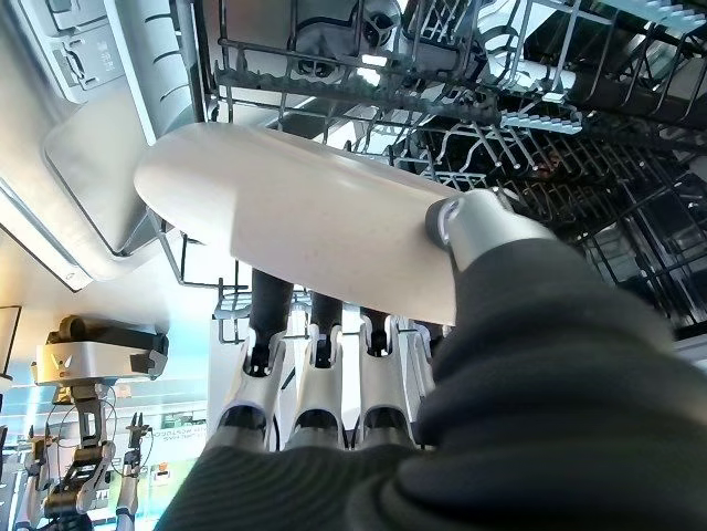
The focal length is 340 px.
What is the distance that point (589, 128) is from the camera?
268 millimetres

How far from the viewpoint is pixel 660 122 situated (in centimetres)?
30.1

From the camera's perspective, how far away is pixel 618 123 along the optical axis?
286 mm

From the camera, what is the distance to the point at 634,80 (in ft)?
0.903

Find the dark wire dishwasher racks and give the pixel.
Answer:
(442, 100)

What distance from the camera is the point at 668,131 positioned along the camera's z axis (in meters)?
0.312

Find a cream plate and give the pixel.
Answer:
(288, 227)
